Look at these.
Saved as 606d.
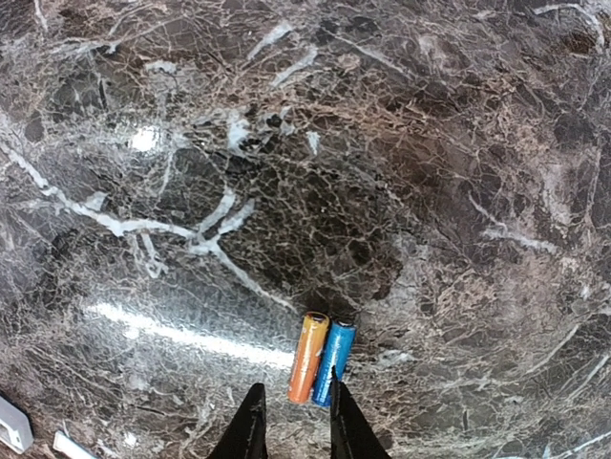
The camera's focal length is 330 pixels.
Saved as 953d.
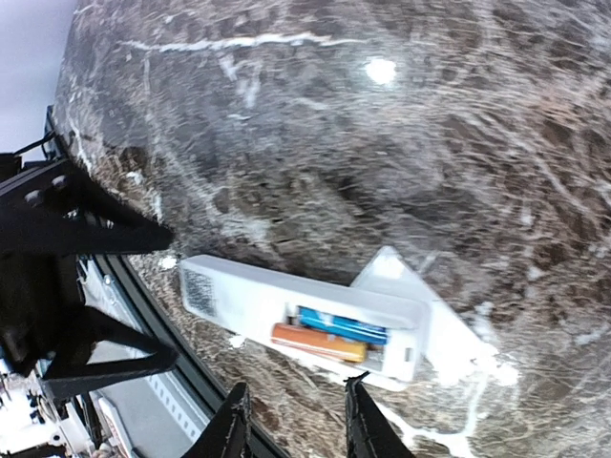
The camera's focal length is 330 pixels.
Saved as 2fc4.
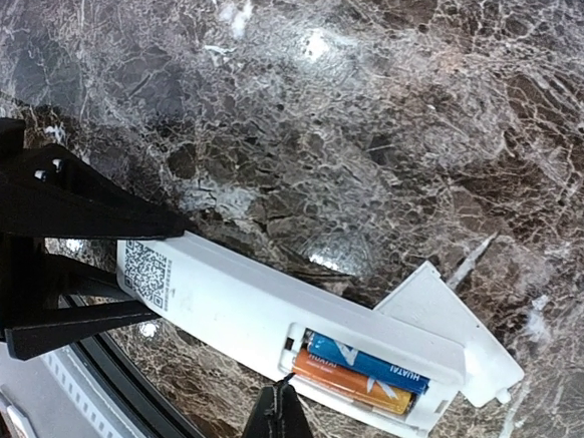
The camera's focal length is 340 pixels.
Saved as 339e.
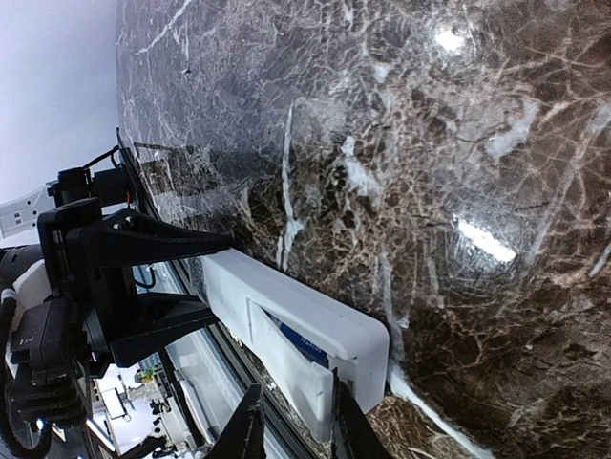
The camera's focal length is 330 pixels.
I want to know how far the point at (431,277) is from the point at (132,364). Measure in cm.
16.5
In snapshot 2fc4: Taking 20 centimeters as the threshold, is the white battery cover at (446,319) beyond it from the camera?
nope
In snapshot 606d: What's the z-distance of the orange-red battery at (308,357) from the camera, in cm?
13.0
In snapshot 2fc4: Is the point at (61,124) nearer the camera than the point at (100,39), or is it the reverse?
point at (100,39)
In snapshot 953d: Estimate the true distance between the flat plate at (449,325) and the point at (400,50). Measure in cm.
11.7
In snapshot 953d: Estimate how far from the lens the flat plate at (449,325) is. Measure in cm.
12.4
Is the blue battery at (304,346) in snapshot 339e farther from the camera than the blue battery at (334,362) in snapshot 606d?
nope
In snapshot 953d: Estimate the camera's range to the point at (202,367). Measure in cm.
24.0
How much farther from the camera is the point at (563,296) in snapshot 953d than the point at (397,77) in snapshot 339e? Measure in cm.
2.1
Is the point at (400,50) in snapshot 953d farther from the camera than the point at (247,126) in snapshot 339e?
nope
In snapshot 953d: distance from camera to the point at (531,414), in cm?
10.3
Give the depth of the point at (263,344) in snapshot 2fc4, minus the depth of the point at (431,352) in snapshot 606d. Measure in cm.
-2.1
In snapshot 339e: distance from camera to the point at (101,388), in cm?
280.6
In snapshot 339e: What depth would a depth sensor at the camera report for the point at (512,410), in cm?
6.4
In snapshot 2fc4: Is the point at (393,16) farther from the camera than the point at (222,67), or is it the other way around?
point at (222,67)
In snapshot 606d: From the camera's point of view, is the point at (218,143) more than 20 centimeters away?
nope
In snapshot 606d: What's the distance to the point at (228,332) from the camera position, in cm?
14.0
